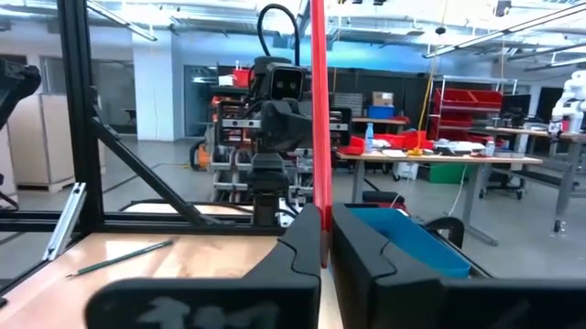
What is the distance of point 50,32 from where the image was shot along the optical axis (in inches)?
171.79

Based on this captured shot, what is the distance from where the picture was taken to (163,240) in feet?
1.912

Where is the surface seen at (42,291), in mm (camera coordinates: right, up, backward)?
(-358, -179, -416)

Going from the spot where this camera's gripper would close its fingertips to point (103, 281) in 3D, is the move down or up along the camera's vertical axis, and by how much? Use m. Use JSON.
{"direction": "down", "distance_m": 0.158}

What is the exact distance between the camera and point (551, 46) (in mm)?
4862

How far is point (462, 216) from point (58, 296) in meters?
3.201

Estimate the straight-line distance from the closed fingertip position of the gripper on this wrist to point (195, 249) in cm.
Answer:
51.0

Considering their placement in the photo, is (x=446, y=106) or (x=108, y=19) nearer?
(x=446, y=106)

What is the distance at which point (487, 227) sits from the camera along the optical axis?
2.955 m

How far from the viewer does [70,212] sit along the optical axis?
0.550m

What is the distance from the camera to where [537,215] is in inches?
132.33

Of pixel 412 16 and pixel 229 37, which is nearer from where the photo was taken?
pixel 412 16

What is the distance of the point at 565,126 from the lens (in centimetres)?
277.8

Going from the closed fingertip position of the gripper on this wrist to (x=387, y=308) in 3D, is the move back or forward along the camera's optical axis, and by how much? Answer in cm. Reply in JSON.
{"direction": "back", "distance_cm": 5.7}

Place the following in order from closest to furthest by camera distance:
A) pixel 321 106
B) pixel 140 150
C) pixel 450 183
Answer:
pixel 321 106, pixel 450 183, pixel 140 150

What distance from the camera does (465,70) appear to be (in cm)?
502.6

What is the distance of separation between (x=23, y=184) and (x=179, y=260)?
3.828 metres

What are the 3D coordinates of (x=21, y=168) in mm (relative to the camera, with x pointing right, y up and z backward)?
(-2917, -29, -3132)

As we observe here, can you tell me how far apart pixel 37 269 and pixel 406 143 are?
96.87 inches

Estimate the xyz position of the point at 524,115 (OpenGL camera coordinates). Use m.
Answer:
(2.798, 0.614, -3.577)

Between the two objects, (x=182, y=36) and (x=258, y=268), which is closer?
(x=258, y=268)

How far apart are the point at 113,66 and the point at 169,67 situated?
932 mm

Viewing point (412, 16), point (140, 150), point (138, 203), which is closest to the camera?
point (138, 203)

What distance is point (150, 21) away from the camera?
4805 millimetres

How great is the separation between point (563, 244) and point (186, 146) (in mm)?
5109

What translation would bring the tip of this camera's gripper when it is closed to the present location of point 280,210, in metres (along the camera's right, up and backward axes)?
(-0.042, -0.081, -0.548)

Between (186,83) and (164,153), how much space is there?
1.297 metres
